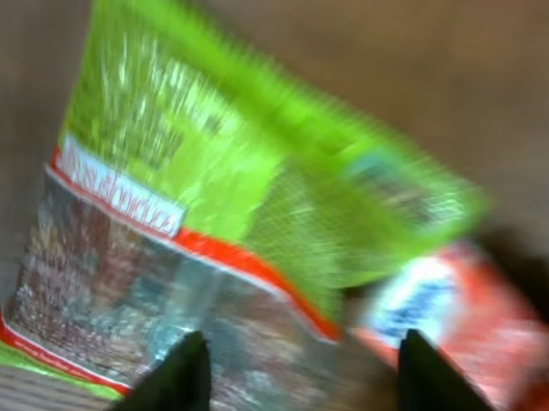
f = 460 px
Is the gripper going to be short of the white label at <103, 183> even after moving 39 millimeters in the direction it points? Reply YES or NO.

YES

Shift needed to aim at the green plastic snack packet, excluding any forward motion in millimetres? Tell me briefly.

Shift 20 millimeters left and 8 millimeters up.

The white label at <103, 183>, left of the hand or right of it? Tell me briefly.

Hmm, left.

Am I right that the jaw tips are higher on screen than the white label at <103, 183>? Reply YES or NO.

NO.

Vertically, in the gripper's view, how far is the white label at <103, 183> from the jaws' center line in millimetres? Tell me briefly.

Move 10 millimeters up.

